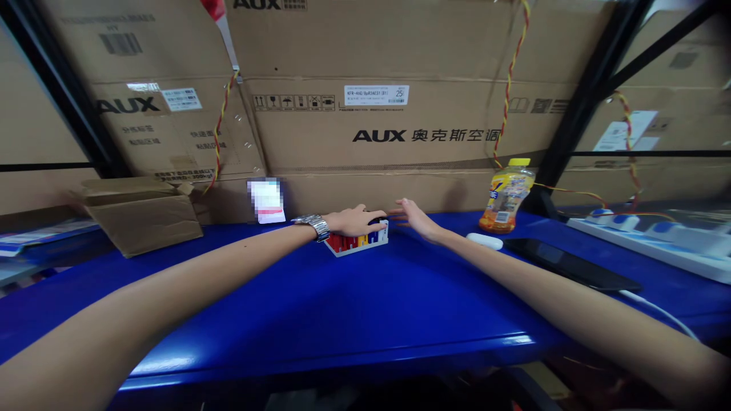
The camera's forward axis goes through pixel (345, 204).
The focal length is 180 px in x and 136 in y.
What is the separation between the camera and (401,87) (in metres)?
0.39

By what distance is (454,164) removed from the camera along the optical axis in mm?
493

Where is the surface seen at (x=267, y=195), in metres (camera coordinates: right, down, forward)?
(-0.215, -0.032, 0.487)

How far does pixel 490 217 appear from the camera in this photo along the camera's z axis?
0.42 metres

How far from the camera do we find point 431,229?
0.31m

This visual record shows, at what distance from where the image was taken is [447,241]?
0.958 feet

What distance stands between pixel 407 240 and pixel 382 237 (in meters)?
0.07

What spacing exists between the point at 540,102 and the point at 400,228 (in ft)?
1.75

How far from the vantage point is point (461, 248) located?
0.28 m

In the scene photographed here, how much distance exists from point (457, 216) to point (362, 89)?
51.8 centimetres

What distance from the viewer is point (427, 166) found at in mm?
484

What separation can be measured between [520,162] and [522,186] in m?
0.07

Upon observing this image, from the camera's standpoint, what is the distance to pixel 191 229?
40.8cm

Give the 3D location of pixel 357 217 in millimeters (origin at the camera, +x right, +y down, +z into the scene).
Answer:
(20, 31, 298)

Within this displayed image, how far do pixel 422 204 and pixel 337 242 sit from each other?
13.47 inches

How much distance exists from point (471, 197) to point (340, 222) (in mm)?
487

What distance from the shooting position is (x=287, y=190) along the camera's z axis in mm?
500

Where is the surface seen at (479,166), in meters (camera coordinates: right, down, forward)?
(0.380, -0.140, 0.502)
